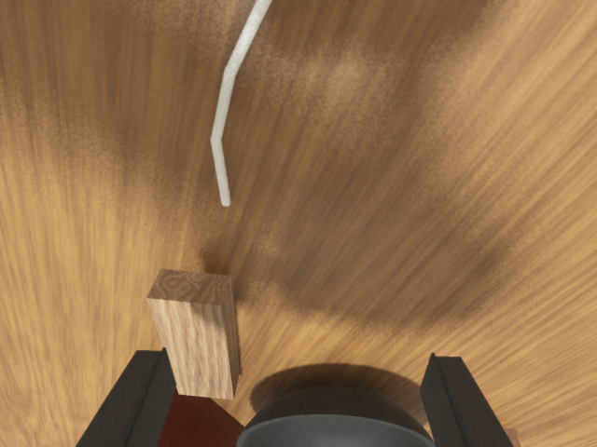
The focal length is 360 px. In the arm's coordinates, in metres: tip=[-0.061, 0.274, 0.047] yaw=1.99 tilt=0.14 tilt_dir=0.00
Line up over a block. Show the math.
Block: at (198, 331)
Going straight down, the gripper lands at: (306, 265)
Gap right in the image ≈ -0.043 m
Gap up in the image ≈ -0.027 m
Image right, in the arm's axes = (cos(yaw), sin(yaw)) = (cos(1.99), sin(1.99)) = (-0.407, 0.913)
Image up, in the arm's axes = (-sin(yaw), cos(yaw)) = (-0.913, -0.407)
Move = gap right · image right + gap up · image up = -0.043 · (-0.407, 0.913) + (-0.027) · (-0.913, -0.407) = (0.042, -0.028) m
Target = tip + move = (-0.061, 0.274) + (0.042, -0.028) = (-0.019, 0.246) m
Distance to move = √(0.042² + (-0.028)²) = 0.050 m
Lined up before moving (within 0.02 m)? 0.050 ≥ 0.02, so no
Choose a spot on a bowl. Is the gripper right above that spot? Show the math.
Bowl: at (333, 426)
Going straight down, the gripper lands at: (306, 265)
Gap right in the image ≈ 0.021 m
Gap up in the image ≈ -0.141 m
Image right, in the arm's axes = (cos(yaw), sin(yaw)) = (cos(1.99), sin(1.99)) = (-0.407, 0.913)
Image up, in the arm's axes = (-sin(yaw), cos(yaw)) = (-0.913, -0.407)
Move = gap right · image right + gap up · image up = 0.021 · (-0.407, 0.913) + (-0.141) · (-0.913, -0.407) = (0.120, 0.077) m
Target = tip + move = (-0.061, 0.274) + (0.120, 0.077) = (0.059, 0.351) m
Distance to move = √(0.120² + 0.077²) = 0.143 m
Lined up (within 0.02 m)? 0.143 ≥ 0.02, so no
